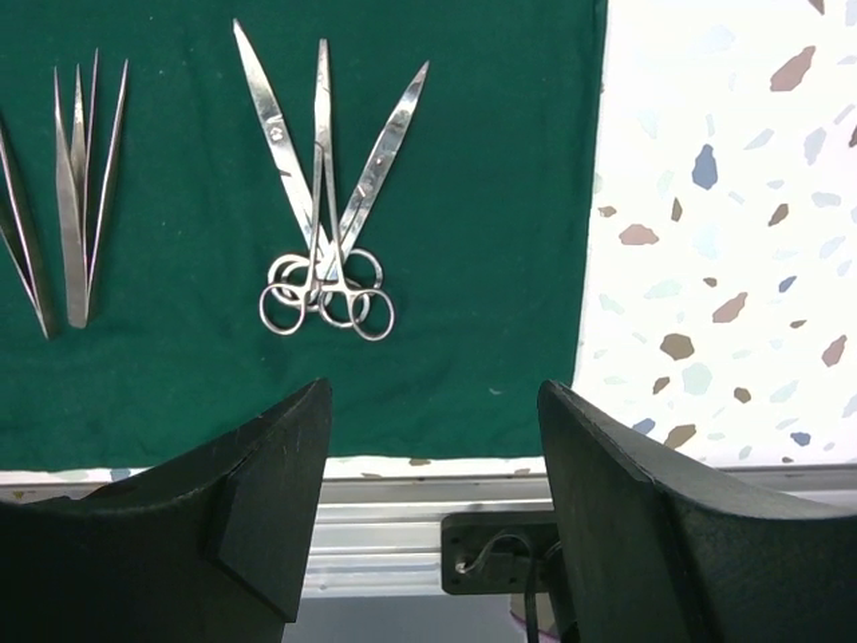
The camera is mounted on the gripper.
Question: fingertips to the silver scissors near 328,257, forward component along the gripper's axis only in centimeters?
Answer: 11.8cm

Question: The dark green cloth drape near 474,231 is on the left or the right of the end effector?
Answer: right

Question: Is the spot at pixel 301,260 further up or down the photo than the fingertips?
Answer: up

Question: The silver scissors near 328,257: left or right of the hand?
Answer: left

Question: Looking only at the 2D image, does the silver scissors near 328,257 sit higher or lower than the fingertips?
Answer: higher

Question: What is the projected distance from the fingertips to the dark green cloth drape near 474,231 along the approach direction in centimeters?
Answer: 12.6cm

